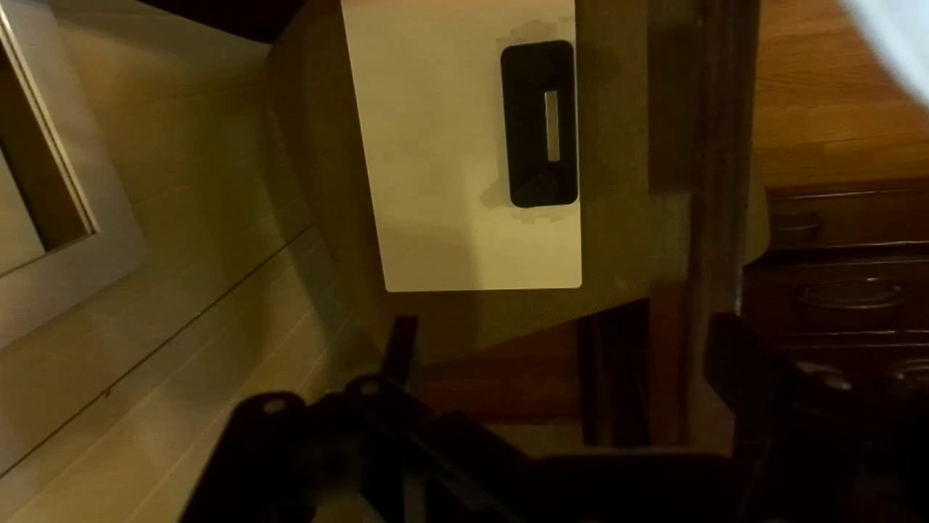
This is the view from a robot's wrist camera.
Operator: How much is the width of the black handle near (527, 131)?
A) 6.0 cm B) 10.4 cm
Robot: A
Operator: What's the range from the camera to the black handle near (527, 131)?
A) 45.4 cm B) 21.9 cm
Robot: A
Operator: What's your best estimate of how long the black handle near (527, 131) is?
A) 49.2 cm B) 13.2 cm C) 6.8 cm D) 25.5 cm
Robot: B
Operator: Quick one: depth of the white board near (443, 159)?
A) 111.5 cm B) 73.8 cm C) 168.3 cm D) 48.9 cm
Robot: D
